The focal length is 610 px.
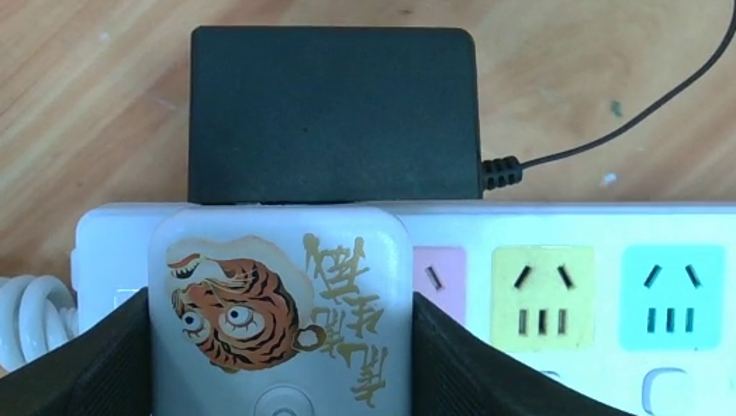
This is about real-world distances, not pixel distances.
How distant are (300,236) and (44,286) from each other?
0.110m

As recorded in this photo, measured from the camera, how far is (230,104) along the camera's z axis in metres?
0.146

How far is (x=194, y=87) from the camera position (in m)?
0.145

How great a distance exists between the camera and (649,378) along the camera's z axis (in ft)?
0.670

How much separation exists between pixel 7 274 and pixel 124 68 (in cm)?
8.3

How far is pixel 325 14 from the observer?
0.698 feet

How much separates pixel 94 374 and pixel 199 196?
0.207 feet

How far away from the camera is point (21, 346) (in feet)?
0.577

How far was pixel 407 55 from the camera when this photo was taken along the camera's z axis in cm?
15.4

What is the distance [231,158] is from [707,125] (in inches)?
7.15

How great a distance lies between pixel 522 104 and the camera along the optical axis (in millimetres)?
226

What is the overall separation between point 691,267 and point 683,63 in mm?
78

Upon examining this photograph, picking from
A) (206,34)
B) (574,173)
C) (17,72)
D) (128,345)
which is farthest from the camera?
(574,173)

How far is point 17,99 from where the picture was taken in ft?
0.643

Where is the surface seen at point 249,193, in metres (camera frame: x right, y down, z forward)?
(-0.029, -0.004, 0.145)

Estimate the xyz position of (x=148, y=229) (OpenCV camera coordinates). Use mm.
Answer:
(-65, 6, 174)

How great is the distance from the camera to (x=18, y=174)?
0.647 ft

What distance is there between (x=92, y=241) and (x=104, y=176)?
1.51 inches

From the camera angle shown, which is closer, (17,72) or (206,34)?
(206,34)

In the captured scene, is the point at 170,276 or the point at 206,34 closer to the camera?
the point at 170,276

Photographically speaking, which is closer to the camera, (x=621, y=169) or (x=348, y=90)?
(x=348, y=90)

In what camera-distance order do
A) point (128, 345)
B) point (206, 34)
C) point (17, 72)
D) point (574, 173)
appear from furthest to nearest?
point (574, 173)
point (17, 72)
point (206, 34)
point (128, 345)

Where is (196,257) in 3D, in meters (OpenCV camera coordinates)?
(-0.035, 0.010, 0.121)
